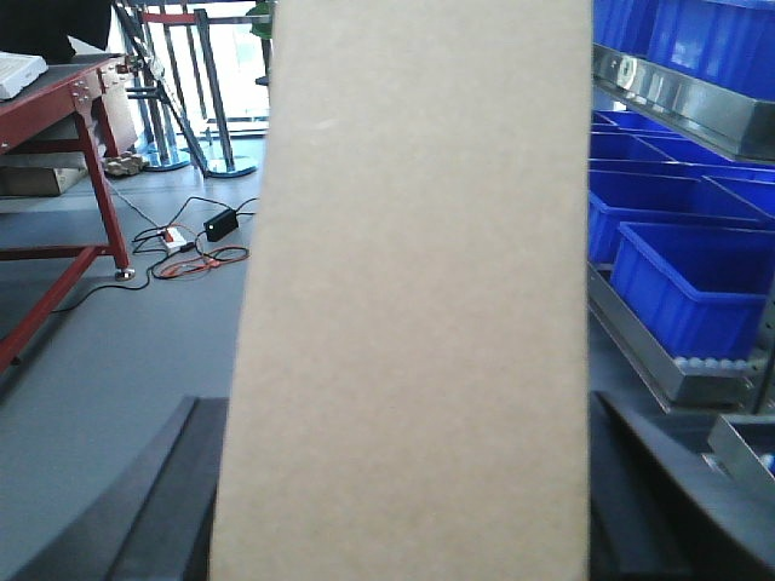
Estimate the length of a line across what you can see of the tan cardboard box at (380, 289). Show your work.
Physical size ≈ 4.6 cm
Endpoints: (244, 289), (584, 291)
Size in the image = √((584 − 244)² + (291 − 289)²) = 340 px
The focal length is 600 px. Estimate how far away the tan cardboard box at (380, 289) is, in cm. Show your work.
Depth = focal length × physical size / size in the image = 600 × 4.6 / 340 = 8.1 cm
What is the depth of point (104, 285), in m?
2.397
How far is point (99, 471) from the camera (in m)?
1.523
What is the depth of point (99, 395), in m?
1.789
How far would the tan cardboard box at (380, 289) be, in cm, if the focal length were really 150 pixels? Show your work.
Depth = focal length × physical size / size in the image = 150 × 4.6 / 340 = 2.0 cm
